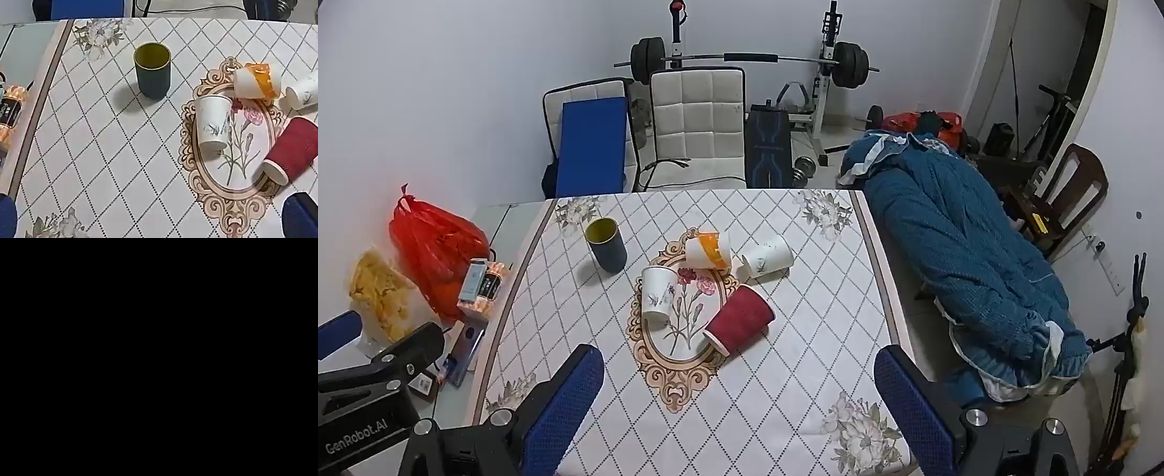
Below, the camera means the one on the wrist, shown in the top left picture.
Prompt: The orange-and-white cup at <257, 83> and the red ribbed cup at <295, 149>: which one is nearer to the camera?
(A) the orange-and-white cup
(B) the red ribbed cup
Response: (B) the red ribbed cup

Prompt: What's the biggest dimension of the dark green cup at <152, 70>?
(A) 19 centimetres
(B) 12 centimetres
(C) 49 centimetres
(D) 30 centimetres
Response: (B) 12 centimetres

Prompt: What's the camera's distance to the patterned table at <125, 205>?
(A) 54 centimetres
(B) 76 centimetres
Response: (A) 54 centimetres

Prompt: the dark green cup at <152, 70> how wide
(A) 2 centimetres
(B) 4 centimetres
(C) 3 centimetres
(D) 6 centimetres
Response: (D) 6 centimetres

Prompt: distance camera the dark green cup at <152, 70>
(A) 39 centimetres
(B) 26 centimetres
(C) 17 centimetres
(D) 58 centimetres
Response: (D) 58 centimetres

